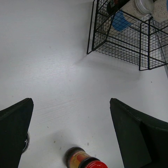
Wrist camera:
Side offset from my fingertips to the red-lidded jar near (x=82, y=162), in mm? 20 right
